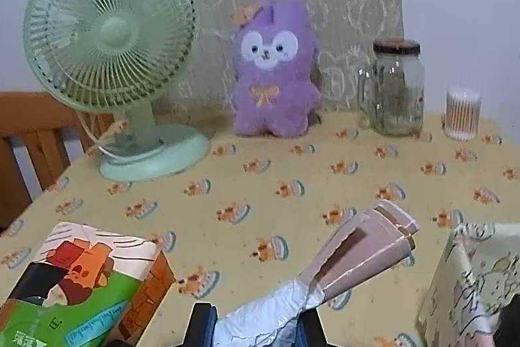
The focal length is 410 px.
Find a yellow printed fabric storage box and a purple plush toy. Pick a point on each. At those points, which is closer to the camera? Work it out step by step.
Yellow printed fabric storage box: pixel (495, 249), depth ≈ 21.9 cm
Purple plush toy: pixel (275, 94), depth ≈ 58.9 cm
Compare the depths: 21.9 < 58.9
Answer: yellow printed fabric storage box
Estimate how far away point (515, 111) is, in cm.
63.2
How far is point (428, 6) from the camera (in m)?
0.57
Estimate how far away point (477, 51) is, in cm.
59.2
